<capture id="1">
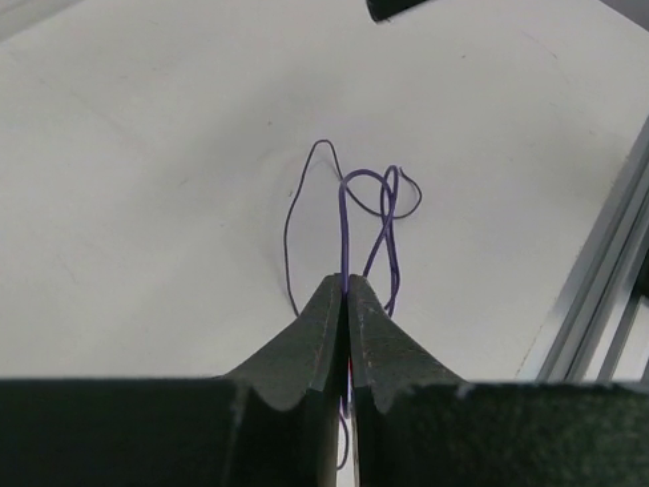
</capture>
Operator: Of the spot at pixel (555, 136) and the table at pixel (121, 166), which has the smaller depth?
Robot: The table at pixel (121, 166).
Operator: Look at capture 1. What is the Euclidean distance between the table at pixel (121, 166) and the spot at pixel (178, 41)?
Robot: Approx. 134 mm.
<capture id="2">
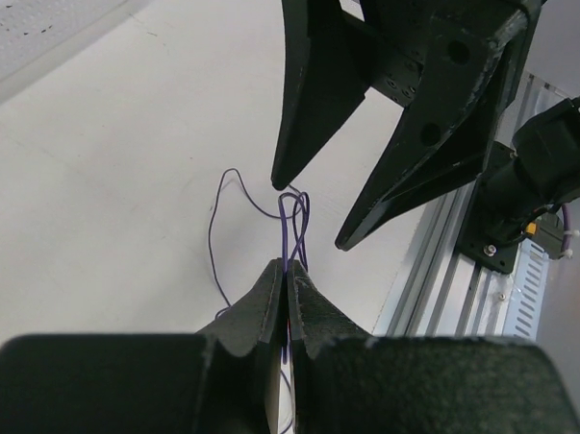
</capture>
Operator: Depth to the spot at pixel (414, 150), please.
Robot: Approx. 150 mm.
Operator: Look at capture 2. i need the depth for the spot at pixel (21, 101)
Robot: Approx. 408 mm.
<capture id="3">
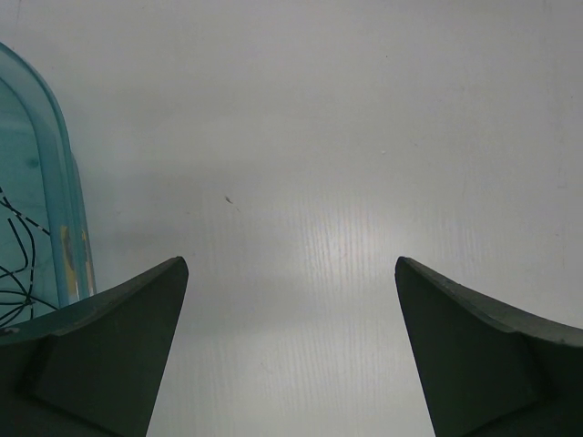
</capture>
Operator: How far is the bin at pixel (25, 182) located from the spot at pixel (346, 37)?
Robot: Approx. 279 mm.
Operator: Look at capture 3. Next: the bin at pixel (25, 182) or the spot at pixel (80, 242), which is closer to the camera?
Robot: The spot at pixel (80, 242).
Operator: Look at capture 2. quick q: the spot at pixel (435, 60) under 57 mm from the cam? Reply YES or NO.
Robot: NO.
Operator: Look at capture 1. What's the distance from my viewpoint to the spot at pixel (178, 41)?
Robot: Approx. 441 mm.
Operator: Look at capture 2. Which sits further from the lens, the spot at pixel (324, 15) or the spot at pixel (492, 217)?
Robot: The spot at pixel (492, 217).
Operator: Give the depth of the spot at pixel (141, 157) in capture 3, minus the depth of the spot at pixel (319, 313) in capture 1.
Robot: 165 mm.
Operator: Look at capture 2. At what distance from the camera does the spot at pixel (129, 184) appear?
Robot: Approx. 391 mm.
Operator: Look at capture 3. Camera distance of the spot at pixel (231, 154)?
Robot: Approx. 287 mm.
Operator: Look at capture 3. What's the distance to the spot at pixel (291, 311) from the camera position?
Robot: Approx. 289 mm.
